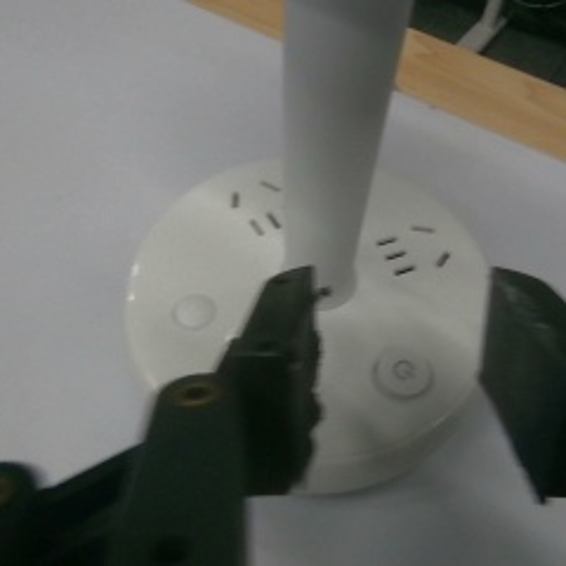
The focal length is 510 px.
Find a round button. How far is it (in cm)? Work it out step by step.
Position in the image: (404, 373)
Endpoints: (376, 372), (432, 372)
Span in pixels = 432 - 376 = 56 px
Actual span: about 1.6 cm
Distance from the camera = focal length * actual span / span in pixels = 510 * 1.6 / 56 = 14.6 cm
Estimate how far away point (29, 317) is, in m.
0.174
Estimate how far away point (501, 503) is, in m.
0.156
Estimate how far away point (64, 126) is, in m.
0.228
